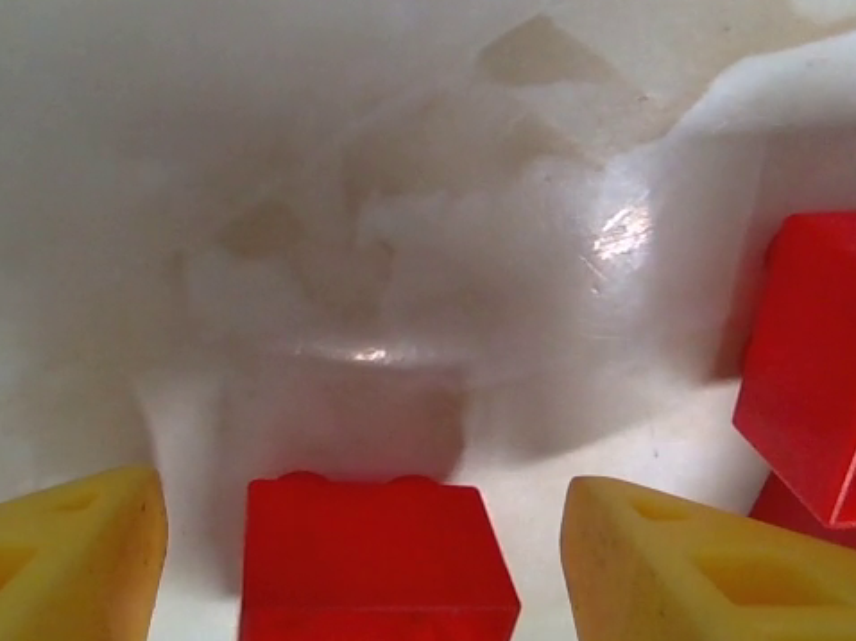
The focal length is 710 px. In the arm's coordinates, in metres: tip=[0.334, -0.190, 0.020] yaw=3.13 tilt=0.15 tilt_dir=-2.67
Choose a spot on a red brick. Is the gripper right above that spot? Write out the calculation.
Red brick: pixel (373, 588)
Going straight down, the gripper lands at: (366, 508)
Offset right in the image ≈ -0.001 m
Offset up in the image ≈ 0.000 m
Image right, in the arm's axes = (cos(yaw), sin(yaw)) = (cos(3.13), sin(3.13)) = (-1.000, 0.012)
Image up, in the arm's axes = (-sin(yaw), cos(yaw)) = (-0.012, -1.000)
Move = offset right × image right + offset up × image up = -0.001 × (-1.000, 0.012) + 0.000 × (-0.012, -1.000) = (0.001, 0.000) m
New position = tip + move = (0.334, -0.190) + (0.001, 0.000) = (0.335, -0.190) m
Distance to move = √(0.001² + 0.000²) = 0.001 m
Lined up (within 0.02 m)? 0.001 < 0.02, so yes
